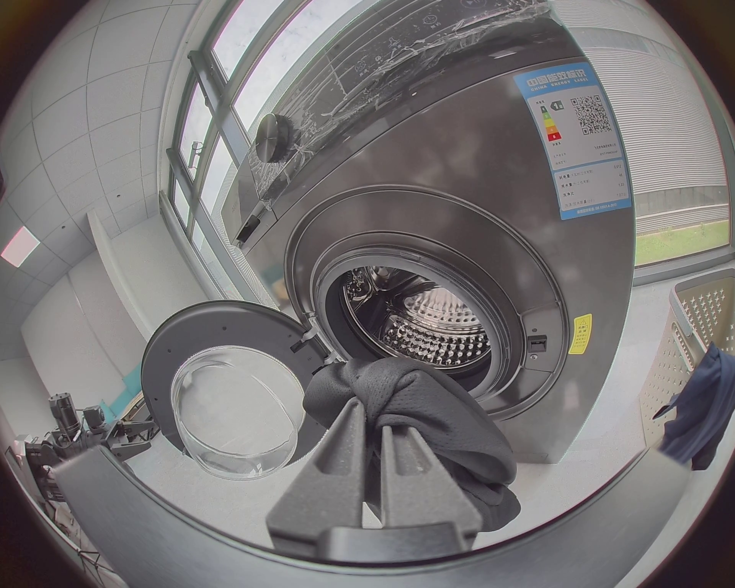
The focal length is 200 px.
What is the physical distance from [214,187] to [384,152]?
242.3 centimetres

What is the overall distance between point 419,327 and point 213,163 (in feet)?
7.674

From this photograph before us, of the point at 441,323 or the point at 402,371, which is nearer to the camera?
the point at 402,371

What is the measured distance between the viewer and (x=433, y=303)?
58.5 centimetres

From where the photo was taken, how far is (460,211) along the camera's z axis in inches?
6.04

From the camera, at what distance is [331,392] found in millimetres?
98

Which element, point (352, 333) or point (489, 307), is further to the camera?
point (352, 333)

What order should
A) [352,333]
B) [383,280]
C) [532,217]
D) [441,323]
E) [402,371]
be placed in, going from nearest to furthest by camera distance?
[402,371], [532,217], [352,333], [441,323], [383,280]

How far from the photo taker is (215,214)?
6.291ft

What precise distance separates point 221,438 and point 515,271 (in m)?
0.617

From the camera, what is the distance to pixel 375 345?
46.1 cm

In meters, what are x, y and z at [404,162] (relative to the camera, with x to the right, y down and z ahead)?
(0.031, -0.112, 0.149)

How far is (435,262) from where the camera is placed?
194mm

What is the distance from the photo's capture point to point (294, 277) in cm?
35.1

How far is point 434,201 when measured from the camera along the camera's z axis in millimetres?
160

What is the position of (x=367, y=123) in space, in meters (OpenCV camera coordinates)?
(0.000, -0.146, 0.139)

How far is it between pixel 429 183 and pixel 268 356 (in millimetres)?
398

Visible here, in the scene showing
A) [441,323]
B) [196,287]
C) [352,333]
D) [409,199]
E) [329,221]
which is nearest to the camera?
[409,199]

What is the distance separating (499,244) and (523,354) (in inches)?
5.67

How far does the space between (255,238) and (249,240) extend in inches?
1.11

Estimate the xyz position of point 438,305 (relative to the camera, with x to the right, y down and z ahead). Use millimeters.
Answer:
(212, 37, 577)

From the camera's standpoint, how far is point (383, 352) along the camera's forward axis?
1.504 ft

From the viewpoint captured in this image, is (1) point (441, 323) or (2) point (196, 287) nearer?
(1) point (441, 323)
